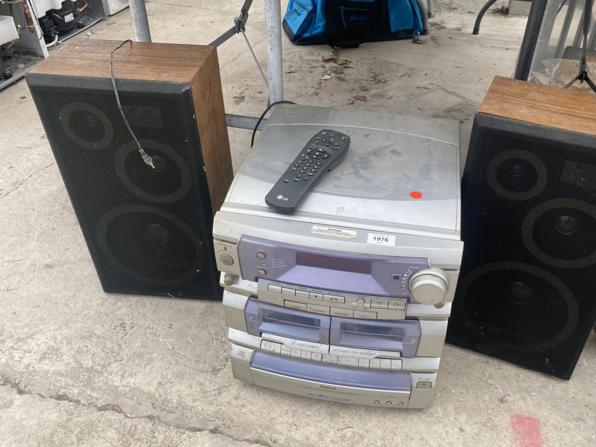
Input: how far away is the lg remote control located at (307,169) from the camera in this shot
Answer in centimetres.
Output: ~120.0 centimetres.
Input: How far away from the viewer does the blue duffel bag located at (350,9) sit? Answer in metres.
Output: ~2.564 metres.
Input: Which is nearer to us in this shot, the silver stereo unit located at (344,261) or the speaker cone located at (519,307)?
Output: The silver stereo unit.
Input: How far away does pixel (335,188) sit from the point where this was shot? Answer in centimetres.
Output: ~119.4 centimetres.
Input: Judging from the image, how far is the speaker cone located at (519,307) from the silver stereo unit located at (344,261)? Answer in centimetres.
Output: ~36.1 centimetres.
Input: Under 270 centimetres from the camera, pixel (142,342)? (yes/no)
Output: Yes.
